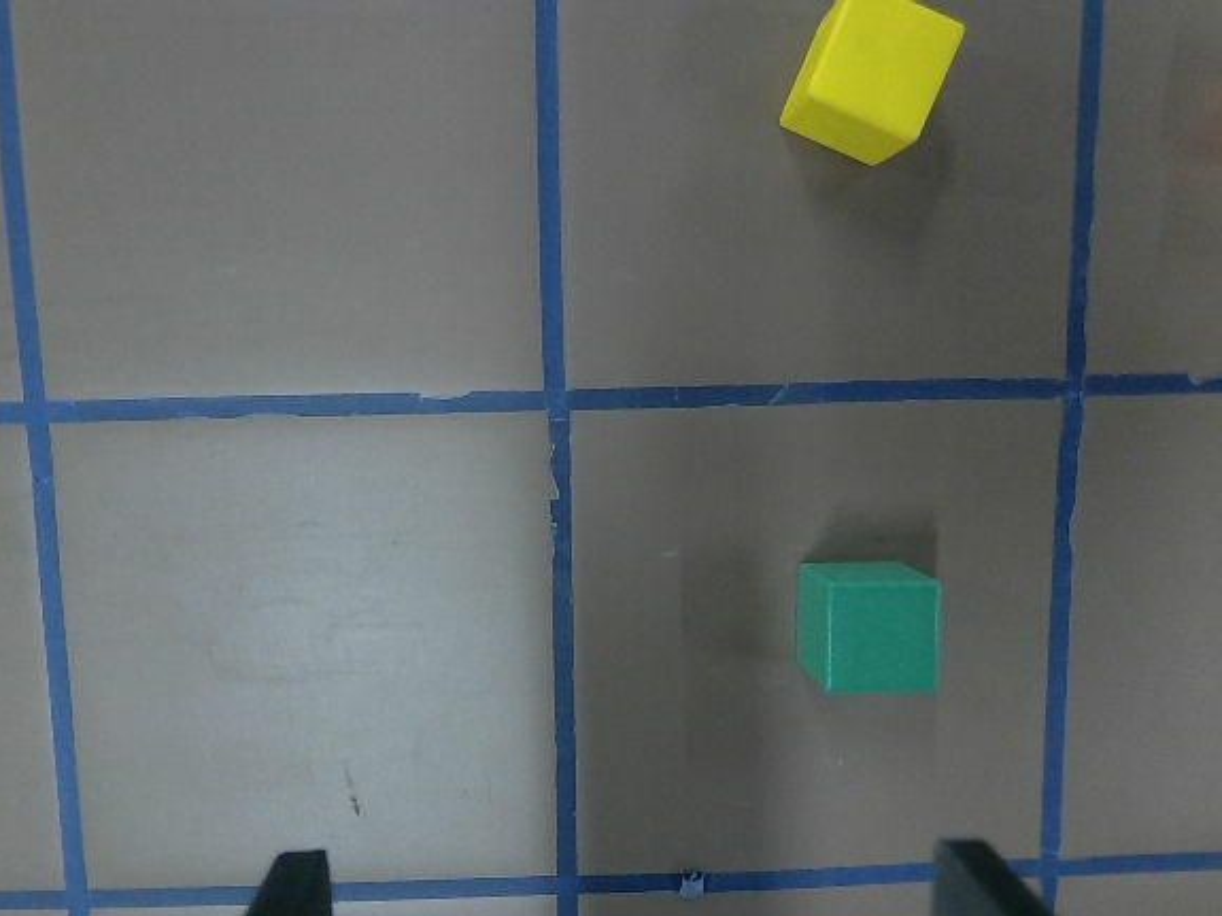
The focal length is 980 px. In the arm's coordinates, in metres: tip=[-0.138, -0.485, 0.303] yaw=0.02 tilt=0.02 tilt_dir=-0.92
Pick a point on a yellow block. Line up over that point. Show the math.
Yellow block: at (870, 79)
Going straight down, the gripper lands at: (565, 553)
Gap right in the image ≈ 0.122 m
Gap up in the image ≈ 0.198 m
Image right, in the arm's axes = (cos(yaw), sin(yaw)) = (cos(0.02), sin(0.02)) = (1.000, 0.020)
Image up, in the arm's axes = (-sin(yaw), cos(yaw)) = (-0.020, 1.000)
Move = gap right * image right + gap up * image up = 0.122 * (1.000, 0.020) + 0.198 * (-0.020, 1.000) = (0.118, 0.200) m
Goal = tip + move = (-0.138, -0.485) + (0.118, 0.200) = (-0.020, -0.285) m
Length of the move = sqrt(0.118^2 + 0.200^2) = 0.232 m
Lined up already (within 0.02 m)? 0.232 >= 0.02, so no
